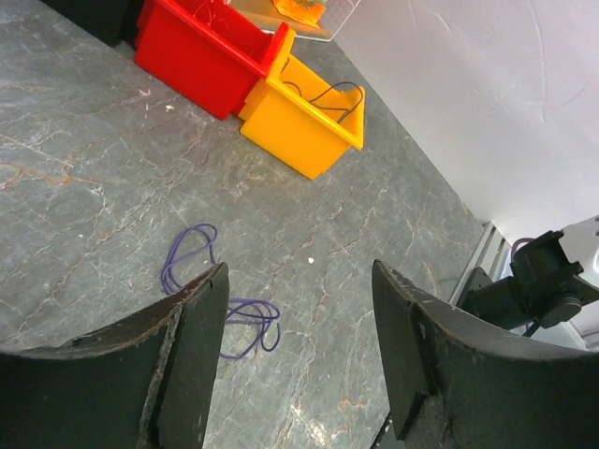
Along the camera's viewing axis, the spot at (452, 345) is 2.8 in out.
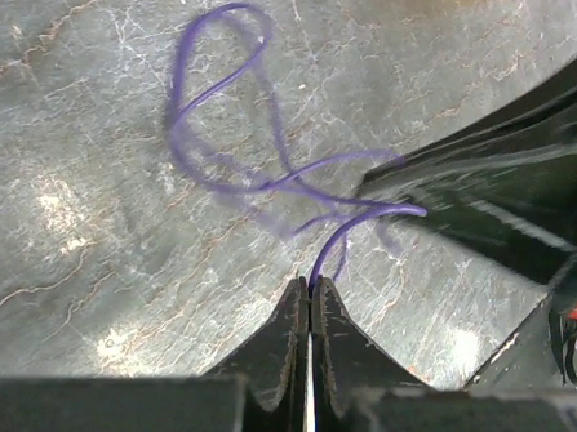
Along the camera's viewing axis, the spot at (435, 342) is 11.2 in out.
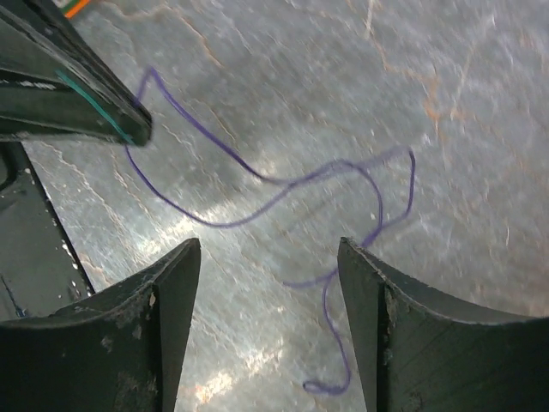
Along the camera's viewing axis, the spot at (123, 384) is 2.8 in out.
